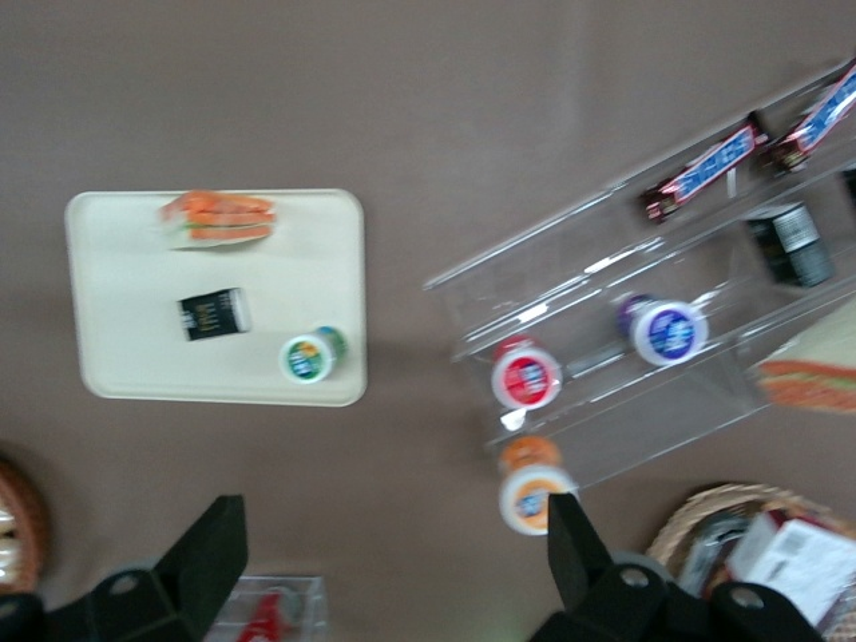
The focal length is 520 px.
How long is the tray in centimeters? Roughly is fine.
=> about 39 centimeters
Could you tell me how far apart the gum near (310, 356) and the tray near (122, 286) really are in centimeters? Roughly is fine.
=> about 30 centimeters
